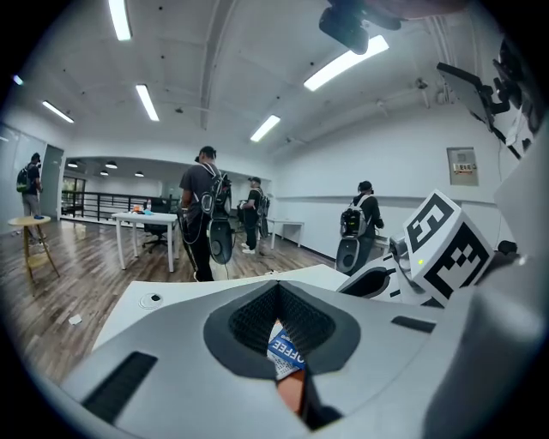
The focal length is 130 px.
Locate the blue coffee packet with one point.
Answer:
[285,350]

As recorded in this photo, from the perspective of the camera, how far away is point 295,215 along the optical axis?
3.88 meters

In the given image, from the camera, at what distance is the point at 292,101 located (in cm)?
217.1

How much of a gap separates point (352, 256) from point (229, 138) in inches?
181.03

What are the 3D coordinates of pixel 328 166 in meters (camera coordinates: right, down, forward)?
(1.215, -1.202, 2.834)

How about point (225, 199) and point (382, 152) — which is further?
point (382, 152)

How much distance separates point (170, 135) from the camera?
2805 mm

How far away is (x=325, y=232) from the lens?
115.69 inches

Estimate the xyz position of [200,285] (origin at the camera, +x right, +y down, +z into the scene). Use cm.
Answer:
(-23.0, 20.7, 33.2)

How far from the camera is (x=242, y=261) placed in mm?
2248

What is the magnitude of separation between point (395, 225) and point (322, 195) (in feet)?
5.62

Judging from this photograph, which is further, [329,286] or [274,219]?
[274,219]

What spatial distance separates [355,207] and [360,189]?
1.103 feet

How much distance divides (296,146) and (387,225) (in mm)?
3350

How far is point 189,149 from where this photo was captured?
126.68 inches

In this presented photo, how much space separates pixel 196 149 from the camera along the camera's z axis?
332.6 cm

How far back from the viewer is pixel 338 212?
2665 mm

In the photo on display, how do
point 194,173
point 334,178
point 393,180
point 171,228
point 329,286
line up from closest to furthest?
point 329,286 → point 194,173 → point 171,228 → point 393,180 → point 334,178
